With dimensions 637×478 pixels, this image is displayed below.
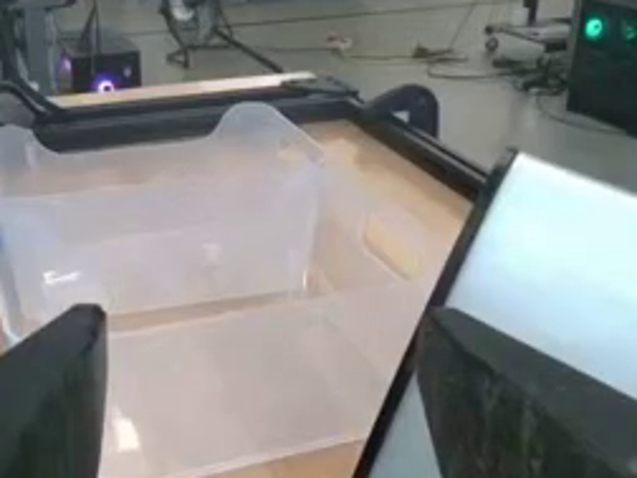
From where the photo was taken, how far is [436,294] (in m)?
0.16

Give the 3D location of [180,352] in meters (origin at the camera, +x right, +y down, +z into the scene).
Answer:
(-0.075, 0.061, 0.436)

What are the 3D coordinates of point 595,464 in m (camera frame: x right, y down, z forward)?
(0.023, 0.019, 0.074)

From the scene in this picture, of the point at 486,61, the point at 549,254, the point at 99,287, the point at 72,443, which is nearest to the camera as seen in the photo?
the point at 72,443

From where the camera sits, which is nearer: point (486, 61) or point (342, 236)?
point (342, 236)

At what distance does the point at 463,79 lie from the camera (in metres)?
4.35

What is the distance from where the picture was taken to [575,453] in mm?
77

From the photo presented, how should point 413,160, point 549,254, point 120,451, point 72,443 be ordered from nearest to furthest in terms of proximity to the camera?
point 72,443, point 549,254, point 120,451, point 413,160

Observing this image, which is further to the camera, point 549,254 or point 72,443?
point 549,254

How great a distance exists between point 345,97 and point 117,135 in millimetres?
230

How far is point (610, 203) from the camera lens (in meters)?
0.17

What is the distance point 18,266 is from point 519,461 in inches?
15.44

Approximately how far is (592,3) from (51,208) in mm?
3748

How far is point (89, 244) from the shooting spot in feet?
1.46

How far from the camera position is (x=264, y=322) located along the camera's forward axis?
467mm

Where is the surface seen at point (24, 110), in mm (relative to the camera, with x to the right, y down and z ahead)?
(-281, -124, 750)

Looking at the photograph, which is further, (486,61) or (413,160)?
(486,61)

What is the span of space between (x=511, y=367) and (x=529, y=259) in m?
0.07

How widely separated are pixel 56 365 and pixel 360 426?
315 mm

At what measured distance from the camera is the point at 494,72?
4.37m

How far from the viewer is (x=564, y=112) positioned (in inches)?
153.04

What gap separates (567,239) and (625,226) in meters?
0.01

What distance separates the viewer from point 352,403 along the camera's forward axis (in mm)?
403
